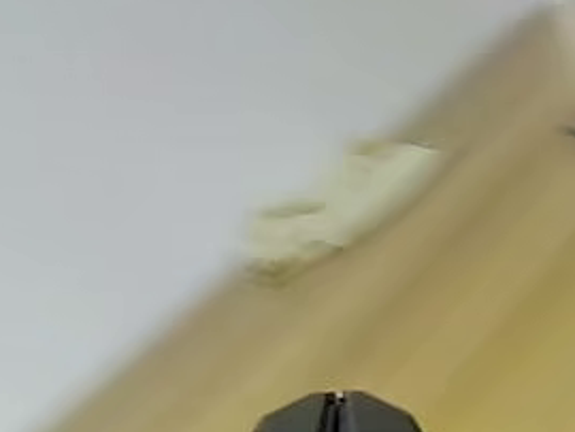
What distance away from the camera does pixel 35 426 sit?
0.612m

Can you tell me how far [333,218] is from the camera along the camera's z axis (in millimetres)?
660

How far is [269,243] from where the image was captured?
2.317 ft

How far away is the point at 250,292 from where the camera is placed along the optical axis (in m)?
0.642

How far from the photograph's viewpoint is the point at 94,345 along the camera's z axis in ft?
2.130

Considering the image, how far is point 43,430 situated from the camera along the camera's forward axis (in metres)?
0.610

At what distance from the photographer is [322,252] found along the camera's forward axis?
0.627 meters
